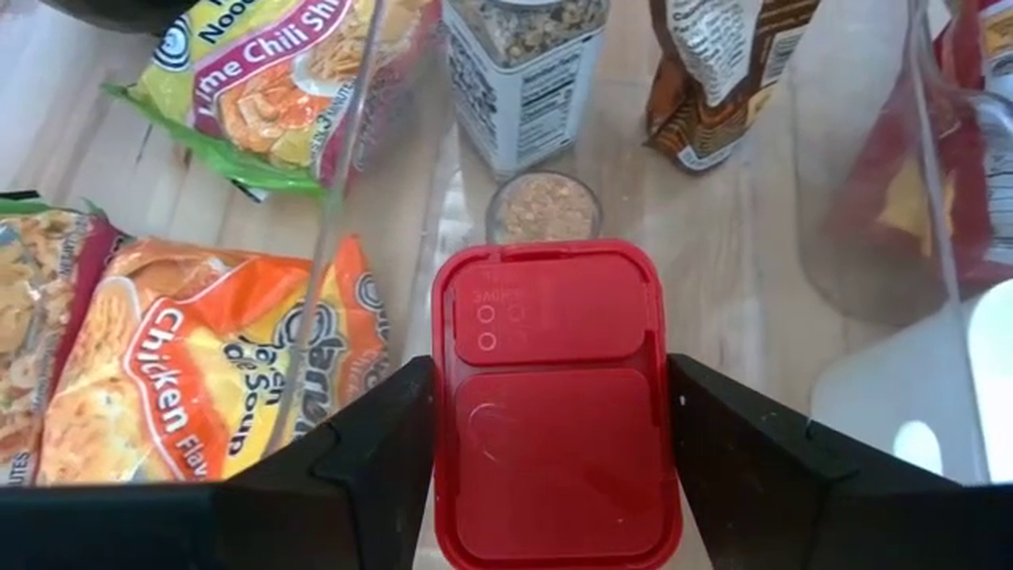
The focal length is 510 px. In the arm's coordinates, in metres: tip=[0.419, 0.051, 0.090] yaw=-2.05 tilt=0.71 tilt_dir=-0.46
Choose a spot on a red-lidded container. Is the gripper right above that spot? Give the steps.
Red-lidded container: pixel (553, 415)
Going straight down, the gripper lands at: (557, 379)
Offset right in the picture ≈ -0.002 m
Offset up in the picture ≈ -0.010 m
Picture right, in the arm's axes = (cos(yaw), sin(yaw)) = (cos(-2.05), sin(-2.05)) = (-0.461, -0.887)
Picture up, in the arm's axes = (-sin(yaw), cos(yaw)) = (0.887, -0.461)
Move = offset right × picture right + offset up × picture up = -0.002 × (-0.461, -0.887) + (-0.010) × (0.887, -0.461) = (-0.008, 0.006) m
New position = tip + move = (0.419, 0.051) + (-0.008, 0.006) = (0.411, 0.057) m
Distance to move = √((-0.008)² + 0.006²) = 0.010 m
Lined up (within 0.02 m)? 0.010 < 0.02, so yes
